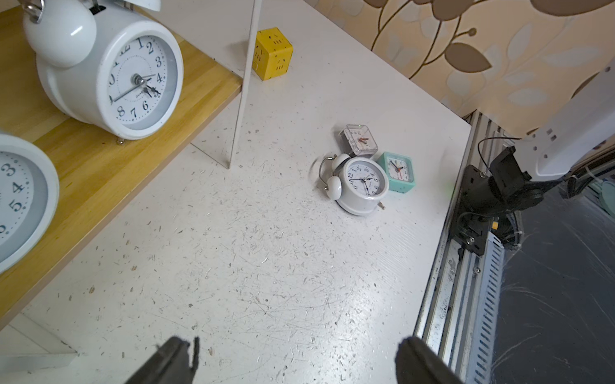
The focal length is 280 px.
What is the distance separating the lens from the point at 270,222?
1.335 ft

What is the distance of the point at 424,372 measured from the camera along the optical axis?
7.7 centimetres

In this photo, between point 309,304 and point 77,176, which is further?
point 309,304

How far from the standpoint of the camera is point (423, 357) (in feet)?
0.265

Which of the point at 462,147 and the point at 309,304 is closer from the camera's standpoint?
the point at 309,304

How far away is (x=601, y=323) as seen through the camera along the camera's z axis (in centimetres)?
54.2

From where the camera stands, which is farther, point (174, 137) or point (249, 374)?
point (249, 374)

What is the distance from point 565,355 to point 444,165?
0.362 meters

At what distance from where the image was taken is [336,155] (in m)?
0.498

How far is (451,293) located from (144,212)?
0.479 metres

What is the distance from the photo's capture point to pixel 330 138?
52.5 centimetres

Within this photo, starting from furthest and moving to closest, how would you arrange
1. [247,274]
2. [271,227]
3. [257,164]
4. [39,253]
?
[257,164] → [271,227] → [247,274] → [39,253]

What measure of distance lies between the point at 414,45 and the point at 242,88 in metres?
0.615

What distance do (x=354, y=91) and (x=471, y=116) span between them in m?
0.370

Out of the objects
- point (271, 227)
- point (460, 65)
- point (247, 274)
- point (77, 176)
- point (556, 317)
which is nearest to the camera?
point (77, 176)

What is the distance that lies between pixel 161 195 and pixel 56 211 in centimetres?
18.8

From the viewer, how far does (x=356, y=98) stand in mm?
604

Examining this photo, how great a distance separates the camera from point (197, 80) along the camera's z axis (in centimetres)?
27.3

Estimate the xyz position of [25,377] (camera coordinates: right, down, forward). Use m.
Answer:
(-0.270, 0.166, 0.247)

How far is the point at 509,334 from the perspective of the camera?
45.8 cm

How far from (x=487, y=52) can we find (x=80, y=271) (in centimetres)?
86.7

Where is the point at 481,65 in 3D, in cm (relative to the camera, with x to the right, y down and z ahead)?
(42.0, -28.7, 69.3)

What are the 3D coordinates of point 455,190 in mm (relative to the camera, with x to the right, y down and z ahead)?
(301, -3, 580)
